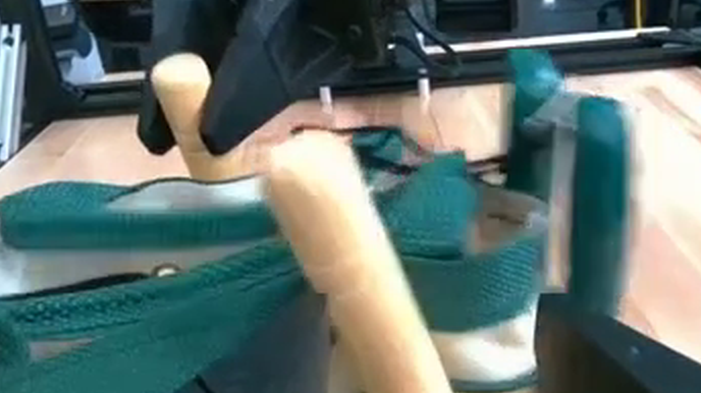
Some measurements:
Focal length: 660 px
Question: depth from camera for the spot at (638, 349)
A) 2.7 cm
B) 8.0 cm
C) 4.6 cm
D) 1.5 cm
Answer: B

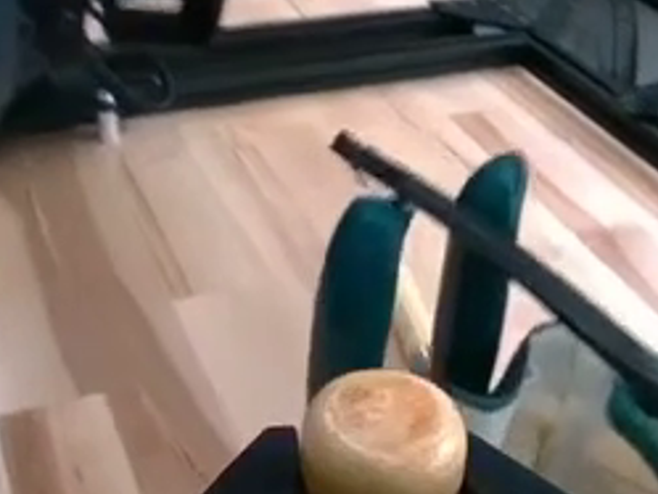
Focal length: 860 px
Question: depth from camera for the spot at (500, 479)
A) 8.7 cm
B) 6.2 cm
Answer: A

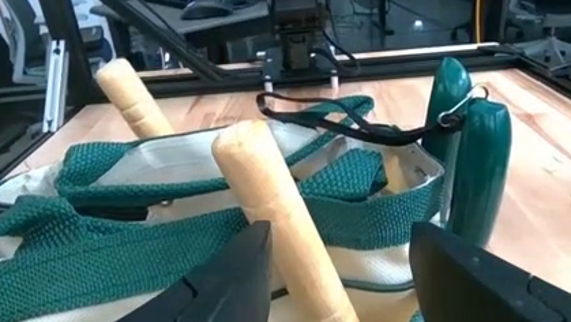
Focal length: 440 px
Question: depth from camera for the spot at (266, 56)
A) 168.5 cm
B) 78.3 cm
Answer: B

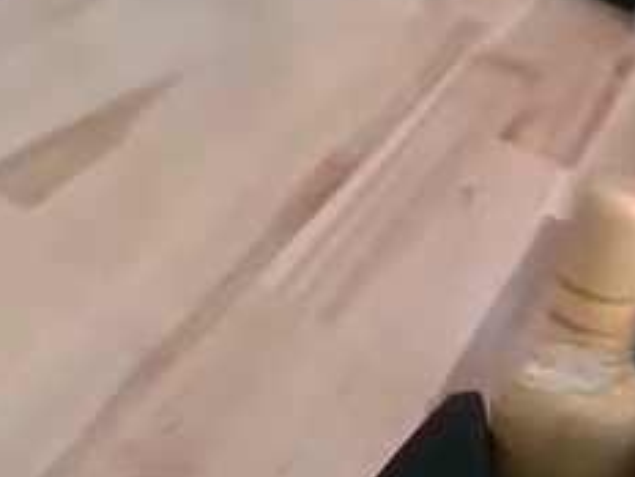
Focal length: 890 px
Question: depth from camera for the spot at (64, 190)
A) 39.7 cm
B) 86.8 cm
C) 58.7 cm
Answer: A

